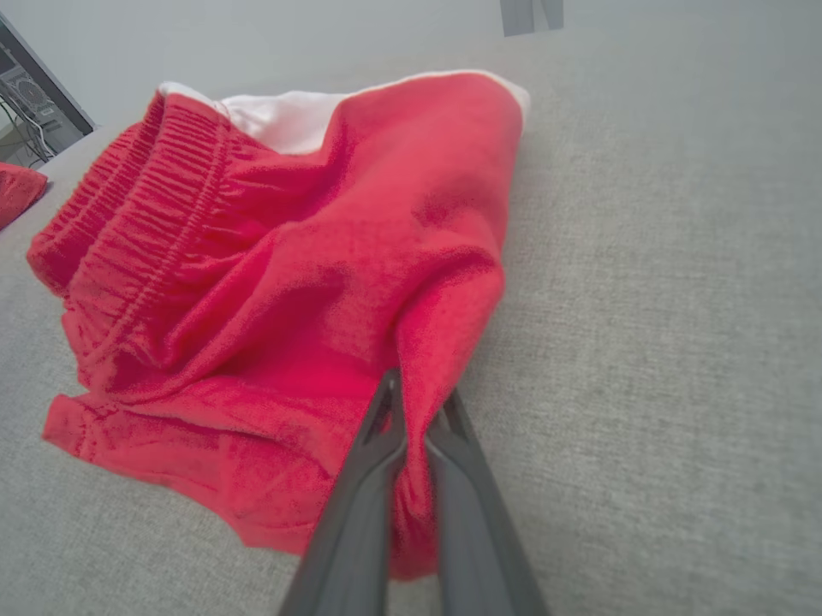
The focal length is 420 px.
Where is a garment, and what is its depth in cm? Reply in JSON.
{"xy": [267, 249], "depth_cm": 12.2}
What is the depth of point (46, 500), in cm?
15.1
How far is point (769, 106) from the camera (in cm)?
15.1
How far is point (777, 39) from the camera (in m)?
0.18
